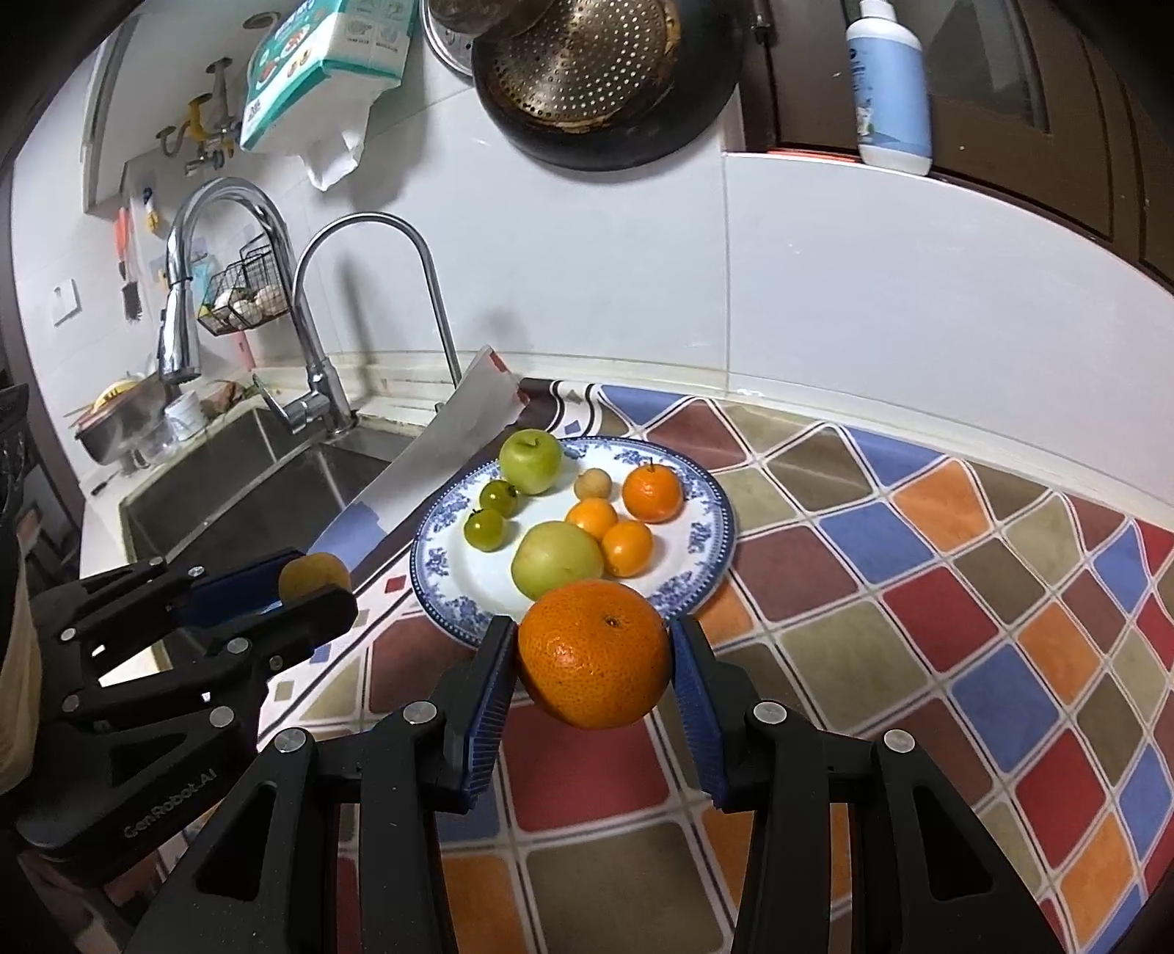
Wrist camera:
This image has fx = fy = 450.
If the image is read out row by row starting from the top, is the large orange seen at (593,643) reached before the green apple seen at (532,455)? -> No
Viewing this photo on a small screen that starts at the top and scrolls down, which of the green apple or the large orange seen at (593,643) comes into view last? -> The large orange
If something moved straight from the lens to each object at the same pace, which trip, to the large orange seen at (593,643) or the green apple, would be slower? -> The green apple
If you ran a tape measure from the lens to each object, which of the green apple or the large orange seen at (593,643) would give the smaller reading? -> The large orange
